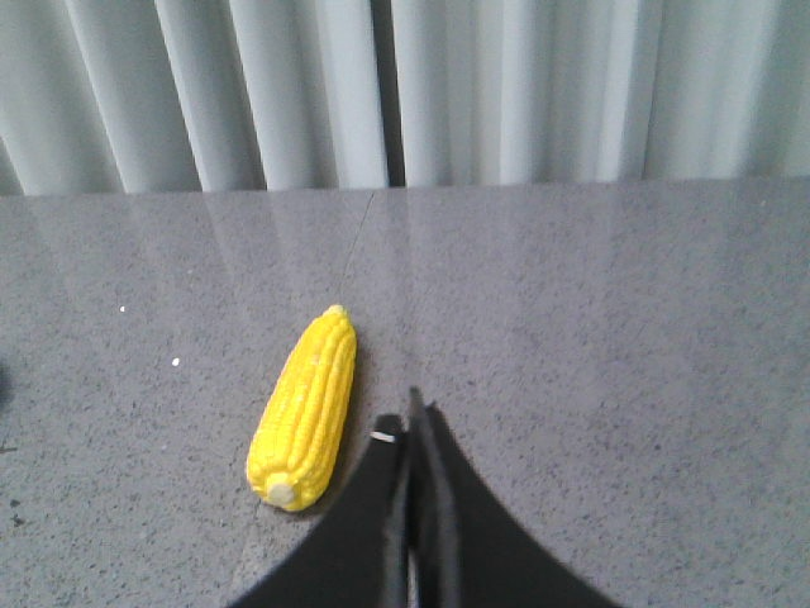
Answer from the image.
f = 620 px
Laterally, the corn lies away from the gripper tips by 6.1cm to the left.
